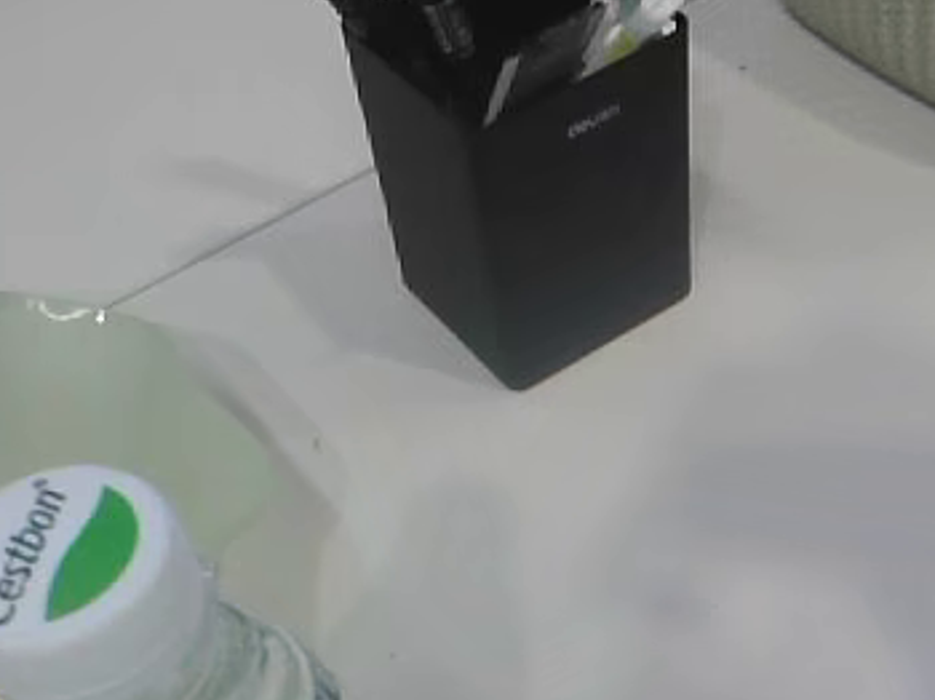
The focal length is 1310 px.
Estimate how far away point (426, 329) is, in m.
0.454
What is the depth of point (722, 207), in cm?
47.6
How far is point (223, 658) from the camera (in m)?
0.196
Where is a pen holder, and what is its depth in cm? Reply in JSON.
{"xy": [538, 220], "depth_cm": 38.2}
